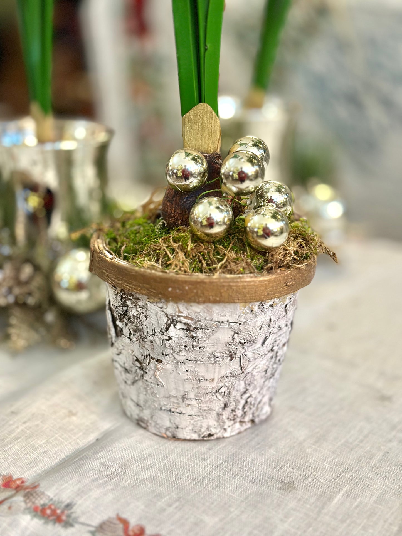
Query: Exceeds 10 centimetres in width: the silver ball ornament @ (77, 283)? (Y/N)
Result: N
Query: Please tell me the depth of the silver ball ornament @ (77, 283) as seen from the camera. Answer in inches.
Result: 20.1 inches or so.
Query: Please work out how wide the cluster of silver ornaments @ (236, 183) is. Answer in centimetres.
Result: Roughly 7.4 centimetres.
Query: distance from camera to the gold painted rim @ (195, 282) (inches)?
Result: The gold painted rim @ (195, 282) sits about 15.0 inches away.
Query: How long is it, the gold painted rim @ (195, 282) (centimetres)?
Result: Roughly 11.6 centimetres at its longest.
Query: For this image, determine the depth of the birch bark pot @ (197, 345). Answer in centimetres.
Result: Maybe 40.1 centimetres.
